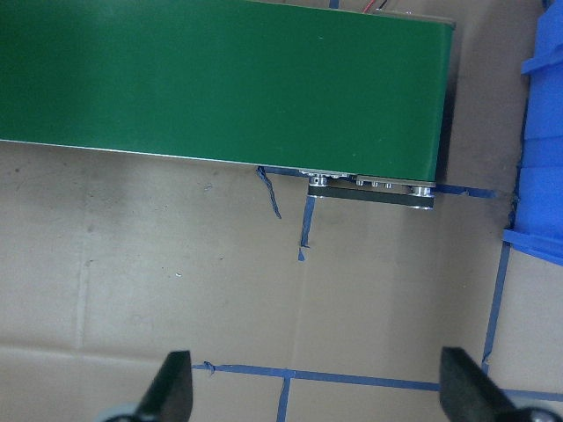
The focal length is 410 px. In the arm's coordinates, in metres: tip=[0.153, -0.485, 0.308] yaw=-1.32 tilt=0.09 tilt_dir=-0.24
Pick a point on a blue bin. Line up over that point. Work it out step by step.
Blue bin: pixel (537, 235)
Spot straight below the gripper: (283, 252)
Error right in the image: about 0.263 m
Error up in the image: about 0.019 m
Image right, in the arm's axes = (cos(yaw), sin(yaw)) = (cos(-1.32), sin(-1.32)) = (0.248, -0.969)
Image up, in the arm's axes = (-sin(yaw), cos(yaw)) = (0.969, 0.248)
Move = error right * image right + error up * image up = 0.263 * (0.248, -0.969) + 0.019 * (0.969, 0.248) = (0.084, -0.250) m
Target = tip + move = (0.153, -0.485) + (0.084, -0.250) = (0.237, -0.735) m
Distance to move = sqrt(0.084^2 + (-0.250)^2) = 0.264 m
Lined up to begin with (within 0.02 m)? 0.264 >= 0.02, so no
